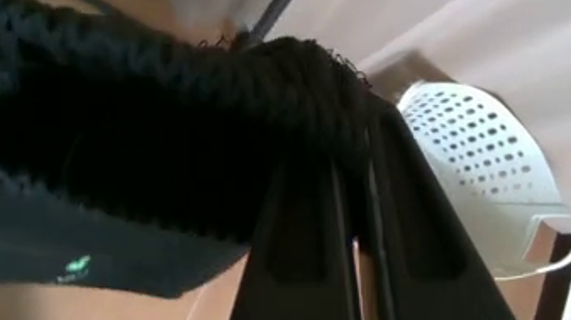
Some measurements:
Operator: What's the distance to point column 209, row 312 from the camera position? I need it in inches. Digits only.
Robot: 46.8
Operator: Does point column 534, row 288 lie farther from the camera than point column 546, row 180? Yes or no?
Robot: Yes
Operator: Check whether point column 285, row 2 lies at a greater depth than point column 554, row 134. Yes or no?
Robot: No
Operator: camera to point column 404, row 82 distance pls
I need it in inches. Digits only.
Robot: 48.4
